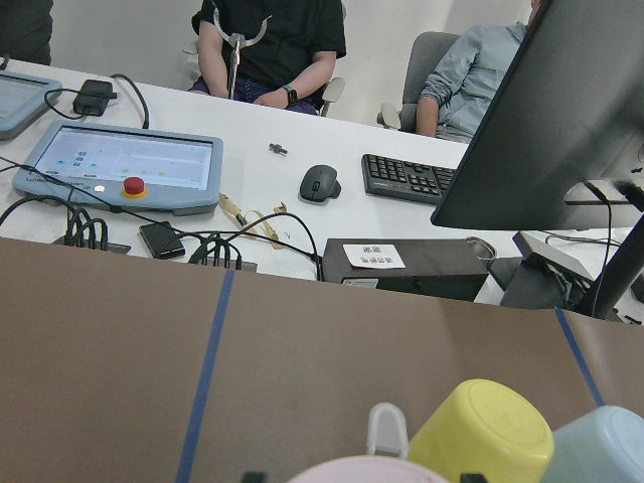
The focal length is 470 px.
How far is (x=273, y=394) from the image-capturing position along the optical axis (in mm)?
410

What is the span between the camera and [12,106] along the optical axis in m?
0.834

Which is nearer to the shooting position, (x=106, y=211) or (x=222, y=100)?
(x=106, y=211)

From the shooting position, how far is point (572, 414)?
1.506 feet

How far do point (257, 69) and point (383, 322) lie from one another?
1.315m

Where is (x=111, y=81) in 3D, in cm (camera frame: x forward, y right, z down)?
(104.3, -47.5, -35.7)

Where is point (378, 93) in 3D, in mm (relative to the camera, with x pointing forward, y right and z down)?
(2377, 284, -751)

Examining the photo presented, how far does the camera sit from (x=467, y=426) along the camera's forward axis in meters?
0.240

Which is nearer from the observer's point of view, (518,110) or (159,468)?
(159,468)

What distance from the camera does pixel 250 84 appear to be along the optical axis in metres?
1.596

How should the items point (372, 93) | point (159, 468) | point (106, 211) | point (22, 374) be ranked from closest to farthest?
point (159, 468) < point (22, 374) < point (106, 211) < point (372, 93)

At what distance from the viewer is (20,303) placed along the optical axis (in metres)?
0.429

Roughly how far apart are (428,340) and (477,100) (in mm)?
1248

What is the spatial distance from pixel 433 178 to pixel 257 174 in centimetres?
36.7

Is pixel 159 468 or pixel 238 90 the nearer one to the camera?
pixel 159 468

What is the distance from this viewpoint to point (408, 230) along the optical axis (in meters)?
0.833

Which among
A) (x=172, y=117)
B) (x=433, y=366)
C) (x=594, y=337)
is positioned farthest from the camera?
(x=172, y=117)

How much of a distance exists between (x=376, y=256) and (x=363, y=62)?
6.106 ft

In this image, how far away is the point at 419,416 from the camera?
16.69 inches

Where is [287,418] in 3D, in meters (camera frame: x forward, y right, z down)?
(0.396, -0.031, 0.152)

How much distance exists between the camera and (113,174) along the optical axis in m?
0.736

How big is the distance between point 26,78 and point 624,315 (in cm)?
117.5

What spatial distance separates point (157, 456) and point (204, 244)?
269 millimetres
